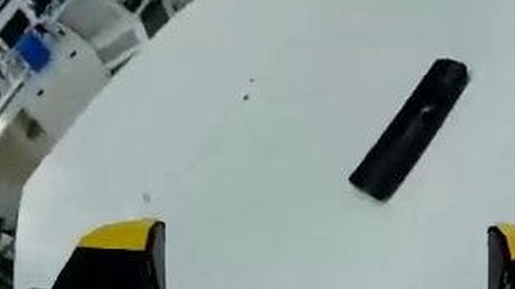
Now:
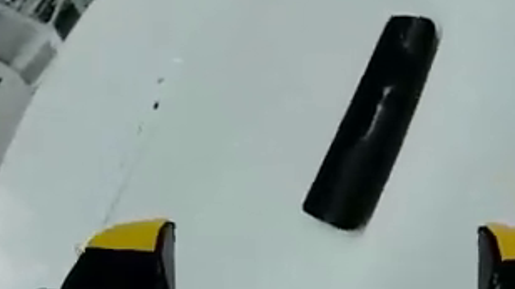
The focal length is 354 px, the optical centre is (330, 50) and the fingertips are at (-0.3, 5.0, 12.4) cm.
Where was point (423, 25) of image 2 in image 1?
[459, 68]
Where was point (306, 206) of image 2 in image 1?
[352, 177]
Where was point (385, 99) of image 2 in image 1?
[422, 114]
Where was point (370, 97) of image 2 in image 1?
[412, 111]
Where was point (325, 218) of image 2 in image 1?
[365, 187]
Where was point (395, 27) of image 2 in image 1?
[438, 66]
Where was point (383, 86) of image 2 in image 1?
[423, 105]
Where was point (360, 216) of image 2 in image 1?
[389, 190]
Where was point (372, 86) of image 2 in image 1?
[414, 104]
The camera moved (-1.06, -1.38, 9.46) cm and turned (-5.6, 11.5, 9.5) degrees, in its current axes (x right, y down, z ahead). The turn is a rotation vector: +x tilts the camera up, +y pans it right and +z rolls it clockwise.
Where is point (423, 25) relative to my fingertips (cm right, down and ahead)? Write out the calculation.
Same point in image 1: (459, 68)
Lens distortion: too large to triangulate
Depth ~ 24.0 cm
Right of the camera ~ 6.5 cm
Down from the camera ~ -1.7 cm
Offset = (right, down, depth) - fingertips = (6.5, -1.7, 24.0) - (-0.3, 5.0, 12.4) = (6.8, -6.7, 11.6) cm
Would the fingertips close on that exact spot? no
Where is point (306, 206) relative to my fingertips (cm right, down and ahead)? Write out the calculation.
Same point in image 1: (352, 177)
Lens distortion: large, but it mostly cancels out here
Without the rotation = (352, 177) rotated by (5.6, -11.5, -9.5) degrees = (299, 140)
Disparity in y = 140 - 206 = -66 px
Pixels from centre = 140 - 50 = 90 px
Depth = (focal length * move down - pixels from centre * move ahead) / disparity = (354 * (-1.38) - 90 * 9.46) / (-66) = (-488.52 - 851.4) / (-66) = -1339.92 / (-66) = 20.3 cm
Right of the camera ~ -1.5 cm
Down from the camera ~ 9.6 cm
Offset = (right, down, depth) - fingertips = (-1.5, 9.6, 20.3) - (-0.3, 5.0, 12.4) = (-1.2, 4.6, 7.9) cm
Would the fingertips close on that exact spot? no
